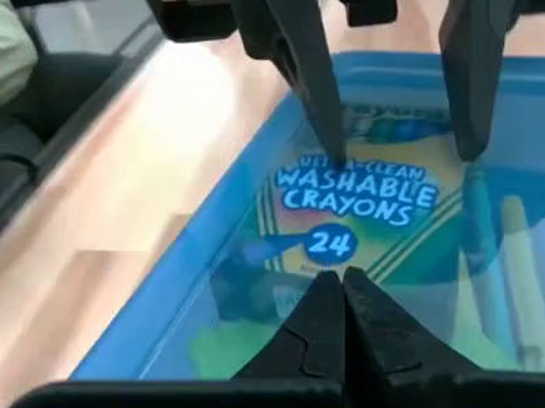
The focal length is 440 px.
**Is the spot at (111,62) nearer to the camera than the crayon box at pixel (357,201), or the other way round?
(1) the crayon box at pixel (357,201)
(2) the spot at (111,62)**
1

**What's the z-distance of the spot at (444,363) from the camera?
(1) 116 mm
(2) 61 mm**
2

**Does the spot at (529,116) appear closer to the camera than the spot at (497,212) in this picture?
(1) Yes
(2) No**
2

